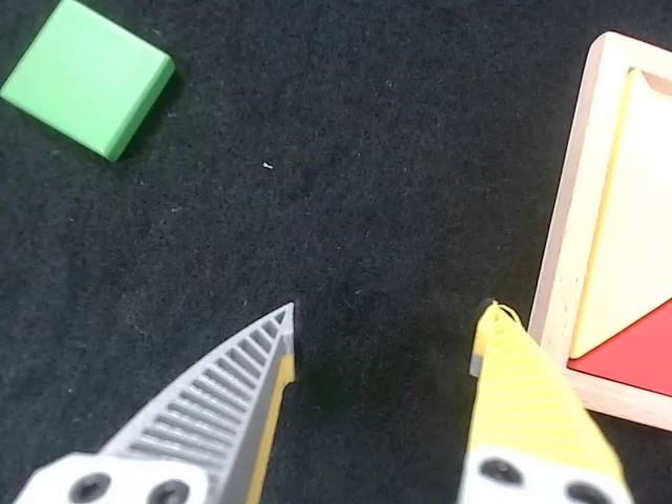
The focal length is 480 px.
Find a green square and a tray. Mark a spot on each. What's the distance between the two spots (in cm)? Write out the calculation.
Green square: pixel (89, 77), depth ≈ 14.1 cm
Tray: pixel (567, 264), depth ≈ 15.0 cm
Difference across the image ≈ 15.5 cm
Depth difference = 15.0 - 14.1 = 0.9 cm
Distance = sqrt(difference across the image^2 + depth difference^2) = sqrt(15.5^2 + 0.9^2) = 15.5 cm
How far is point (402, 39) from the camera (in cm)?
15.9
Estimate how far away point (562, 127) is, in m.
0.161
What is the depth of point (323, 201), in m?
0.151
